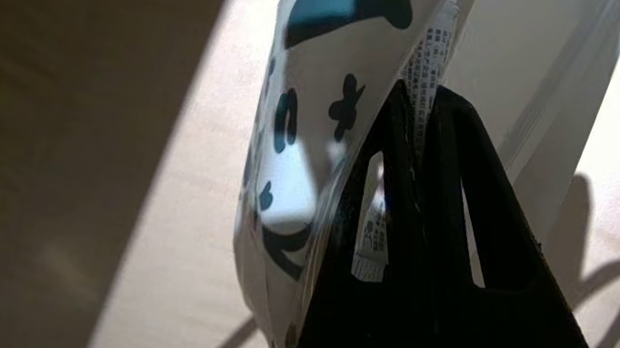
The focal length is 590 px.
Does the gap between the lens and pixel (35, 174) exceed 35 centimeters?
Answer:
No.
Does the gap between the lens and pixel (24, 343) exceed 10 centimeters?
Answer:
Yes.
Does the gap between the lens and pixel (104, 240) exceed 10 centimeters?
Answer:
Yes.
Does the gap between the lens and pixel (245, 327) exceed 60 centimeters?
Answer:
No.
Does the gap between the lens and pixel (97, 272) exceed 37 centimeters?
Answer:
No.
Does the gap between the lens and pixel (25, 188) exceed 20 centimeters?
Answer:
Yes.
